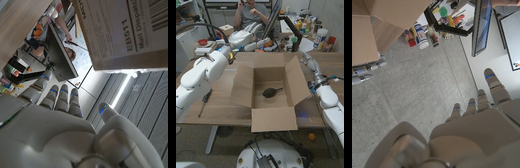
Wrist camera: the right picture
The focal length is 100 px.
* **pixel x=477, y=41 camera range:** 664 mm
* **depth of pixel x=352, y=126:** 709 mm
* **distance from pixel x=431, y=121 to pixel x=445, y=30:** 892 mm
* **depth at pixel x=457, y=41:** 2172 mm
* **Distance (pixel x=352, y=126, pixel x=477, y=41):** 976 mm
